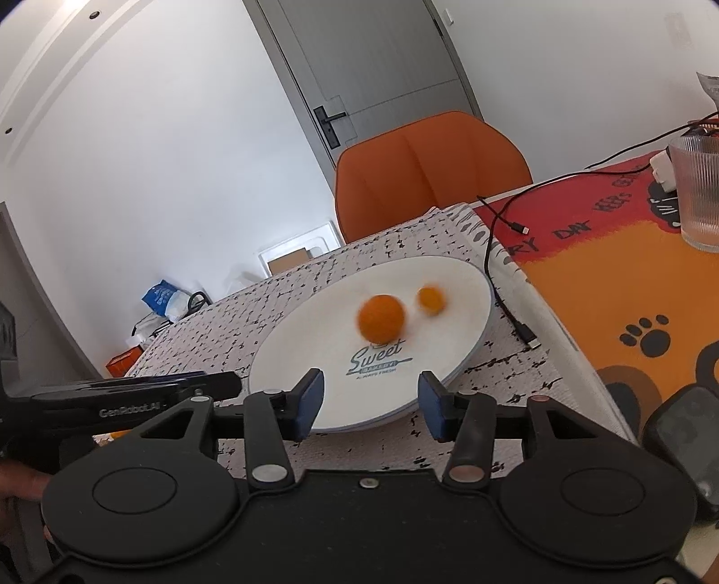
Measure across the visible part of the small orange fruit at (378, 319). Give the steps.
Physical size ≈ 4.0 cm
Edges: (357, 319), (404, 319)
Size in the image = 404 - 357 = 47 px
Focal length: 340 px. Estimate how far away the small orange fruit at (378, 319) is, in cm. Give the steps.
Distance from the camera = focal length × physical size / size in the image = 340 × 4.0 / 47 = 28.9 cm
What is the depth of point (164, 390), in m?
0.152
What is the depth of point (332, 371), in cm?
28.1
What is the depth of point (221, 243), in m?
1.829
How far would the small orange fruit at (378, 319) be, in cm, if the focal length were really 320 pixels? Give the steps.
Distance from the camera = focal length × physical size / size in the image = 320 × 4.0 / 47 = 27.2 cm
